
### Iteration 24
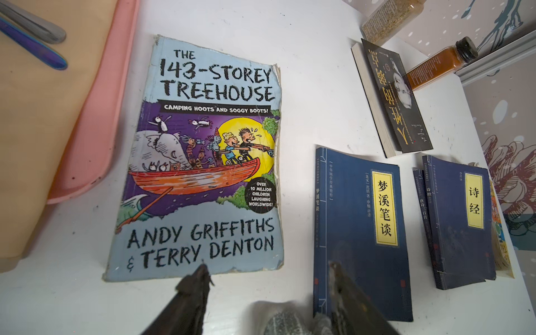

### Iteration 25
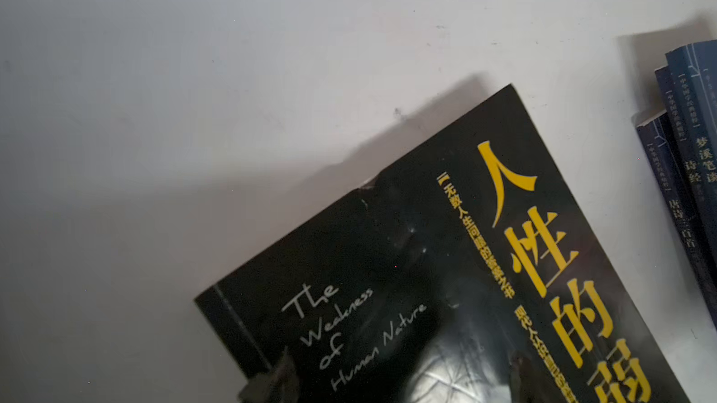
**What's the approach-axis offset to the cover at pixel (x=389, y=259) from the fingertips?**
2.8 cm

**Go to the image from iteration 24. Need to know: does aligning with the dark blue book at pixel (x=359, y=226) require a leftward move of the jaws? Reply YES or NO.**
NO

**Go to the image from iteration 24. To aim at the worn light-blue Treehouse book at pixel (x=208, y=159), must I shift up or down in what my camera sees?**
Up

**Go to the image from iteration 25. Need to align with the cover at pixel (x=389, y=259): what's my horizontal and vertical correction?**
0.3 cm left / 1.9 cm up

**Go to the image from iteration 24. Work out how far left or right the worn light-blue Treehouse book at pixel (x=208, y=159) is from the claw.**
5.6 cm left

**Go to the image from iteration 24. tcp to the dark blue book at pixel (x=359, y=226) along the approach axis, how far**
12.6 cm

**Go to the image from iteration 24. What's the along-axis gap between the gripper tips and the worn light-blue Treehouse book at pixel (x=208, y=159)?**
10.2 cm

